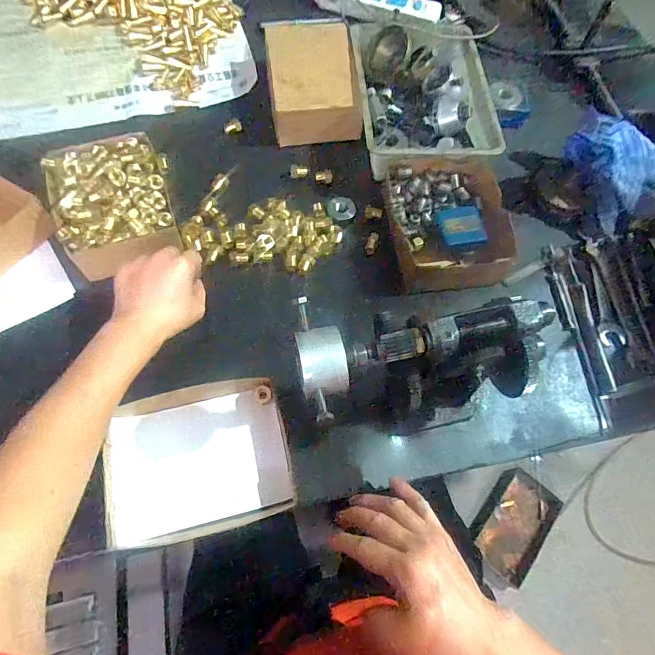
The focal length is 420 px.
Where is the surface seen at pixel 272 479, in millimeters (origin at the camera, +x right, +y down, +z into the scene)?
(-52, 144, 402)

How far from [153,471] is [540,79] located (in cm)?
74.6

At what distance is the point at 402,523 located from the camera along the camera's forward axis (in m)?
0.346

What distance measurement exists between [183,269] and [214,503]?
225mm

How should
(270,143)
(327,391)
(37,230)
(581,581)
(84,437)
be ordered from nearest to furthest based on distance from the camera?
(327,391), (84,437), (37,230), (270,143), (581,581)

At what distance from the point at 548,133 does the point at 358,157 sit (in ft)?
0.869

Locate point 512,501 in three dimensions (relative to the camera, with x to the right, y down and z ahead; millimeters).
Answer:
(434, 409, 998)

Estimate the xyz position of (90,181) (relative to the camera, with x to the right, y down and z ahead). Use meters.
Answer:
(-0.264, -0.162, 0.473)

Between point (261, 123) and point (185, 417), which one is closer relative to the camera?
point (185, 417)

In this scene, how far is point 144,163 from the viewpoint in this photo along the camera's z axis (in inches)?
19.91

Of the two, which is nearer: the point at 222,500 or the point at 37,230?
the point at 222,500

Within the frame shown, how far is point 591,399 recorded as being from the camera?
1.588 ft

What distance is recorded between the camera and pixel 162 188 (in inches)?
19.62

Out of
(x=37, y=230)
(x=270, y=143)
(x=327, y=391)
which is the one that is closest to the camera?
(x=327, y=391)

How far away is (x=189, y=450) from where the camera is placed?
0.408 metres

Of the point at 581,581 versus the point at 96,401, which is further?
the point at 581,581

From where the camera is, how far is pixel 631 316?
20.76 inches

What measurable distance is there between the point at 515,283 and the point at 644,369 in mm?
174

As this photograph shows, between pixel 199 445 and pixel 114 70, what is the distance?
1.880 ft

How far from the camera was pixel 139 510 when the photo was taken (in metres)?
0.376

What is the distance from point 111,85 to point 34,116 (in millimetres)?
115

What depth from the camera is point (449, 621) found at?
0.295m

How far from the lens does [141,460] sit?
0.395 m
